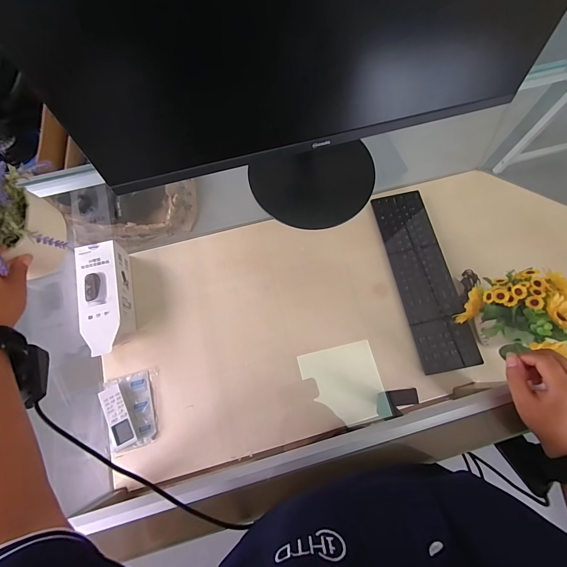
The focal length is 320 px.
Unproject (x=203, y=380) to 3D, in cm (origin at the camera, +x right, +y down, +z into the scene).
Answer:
(-17.5, 21.2, 69.8)

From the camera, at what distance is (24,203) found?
41.5cm

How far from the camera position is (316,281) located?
0.781 meters

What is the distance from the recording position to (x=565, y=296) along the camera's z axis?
605 millimetres

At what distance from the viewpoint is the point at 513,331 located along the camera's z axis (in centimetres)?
61.1

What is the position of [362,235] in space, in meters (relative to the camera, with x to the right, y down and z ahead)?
(0.197, -0.120, 0.799)

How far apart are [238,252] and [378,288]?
13.63 inches

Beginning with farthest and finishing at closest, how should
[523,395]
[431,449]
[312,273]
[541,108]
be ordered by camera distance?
[541,108] > [312,273] > [431,449] > [523,395]

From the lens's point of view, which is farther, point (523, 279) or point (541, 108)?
point (541, 108)

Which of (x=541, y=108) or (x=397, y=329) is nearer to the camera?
(x=397, y=329)

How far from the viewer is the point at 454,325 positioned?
70.4 cm

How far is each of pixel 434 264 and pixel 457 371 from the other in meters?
0.246

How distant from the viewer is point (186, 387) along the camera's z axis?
69.0 centimetres

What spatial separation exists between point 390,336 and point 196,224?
1136mm

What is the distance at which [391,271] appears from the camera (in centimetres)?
75.9

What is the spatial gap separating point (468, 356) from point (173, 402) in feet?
2.092

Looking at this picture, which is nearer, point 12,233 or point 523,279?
point 12,233

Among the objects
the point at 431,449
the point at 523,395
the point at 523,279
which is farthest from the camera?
the point at 523,279

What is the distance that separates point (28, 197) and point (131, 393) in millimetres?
427

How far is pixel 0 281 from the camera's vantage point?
1.199 feet

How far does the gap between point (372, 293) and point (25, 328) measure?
734 millimetres

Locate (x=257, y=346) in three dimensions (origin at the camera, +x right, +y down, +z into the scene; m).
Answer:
(-0.061, 0.145, 0.738)

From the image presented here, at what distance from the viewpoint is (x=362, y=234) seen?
0.799 m
